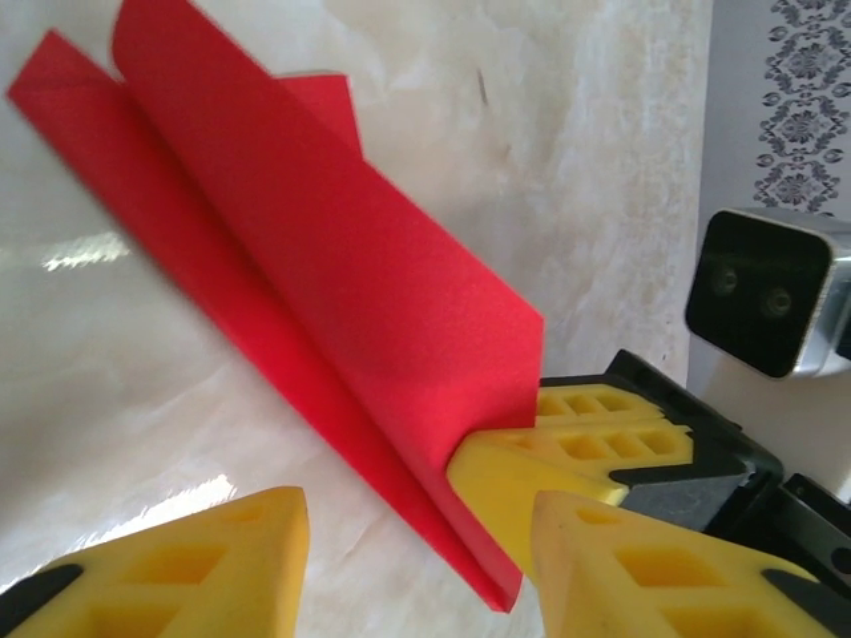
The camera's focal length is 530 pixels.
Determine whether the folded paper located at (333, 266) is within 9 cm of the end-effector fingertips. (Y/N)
Y.
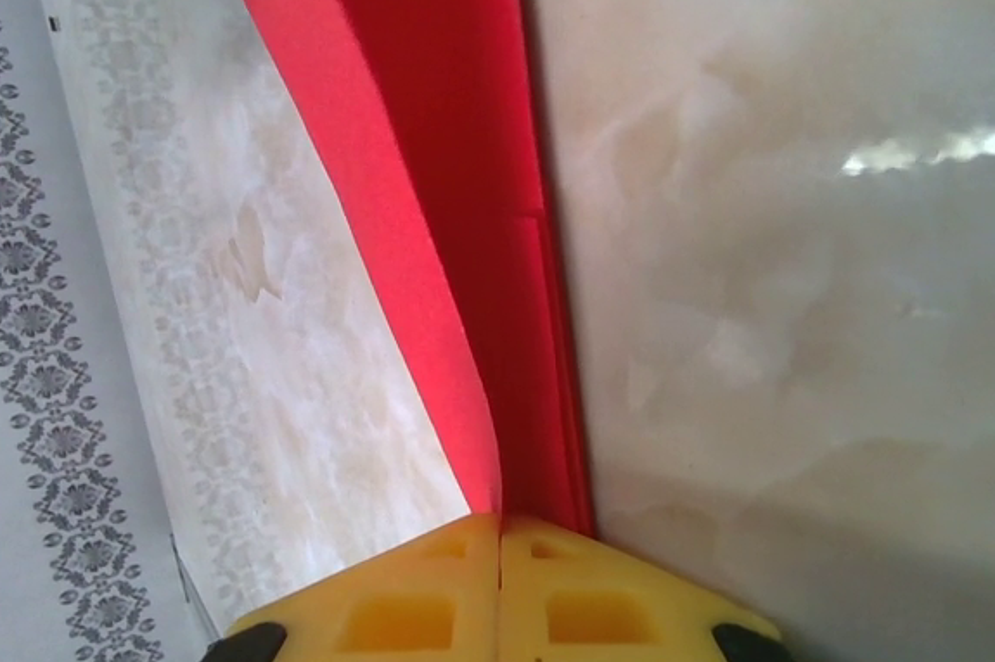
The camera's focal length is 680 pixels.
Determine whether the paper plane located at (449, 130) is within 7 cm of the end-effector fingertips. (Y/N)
Y.
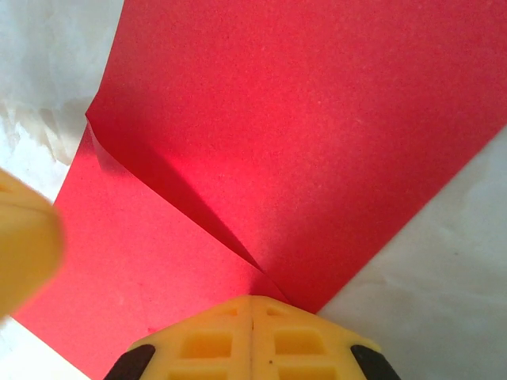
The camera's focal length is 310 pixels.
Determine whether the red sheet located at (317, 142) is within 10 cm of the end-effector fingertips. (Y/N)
Y.
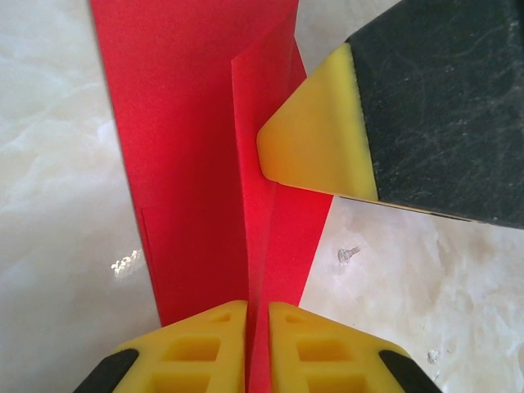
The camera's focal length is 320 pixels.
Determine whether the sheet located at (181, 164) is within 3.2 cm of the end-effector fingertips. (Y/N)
N.
